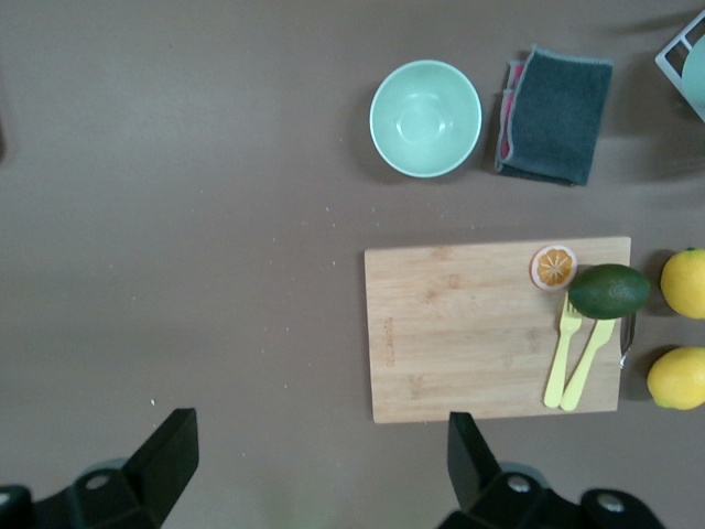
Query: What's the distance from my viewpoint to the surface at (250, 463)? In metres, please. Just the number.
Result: 0.607
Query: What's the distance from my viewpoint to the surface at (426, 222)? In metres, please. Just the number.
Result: 0.532
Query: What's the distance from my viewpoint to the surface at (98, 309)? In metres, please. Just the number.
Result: 0.563
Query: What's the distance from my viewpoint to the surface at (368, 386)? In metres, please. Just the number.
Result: 0.578
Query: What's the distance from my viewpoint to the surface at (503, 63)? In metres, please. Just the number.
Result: 0.492
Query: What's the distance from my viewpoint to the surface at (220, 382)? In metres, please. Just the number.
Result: 0.582
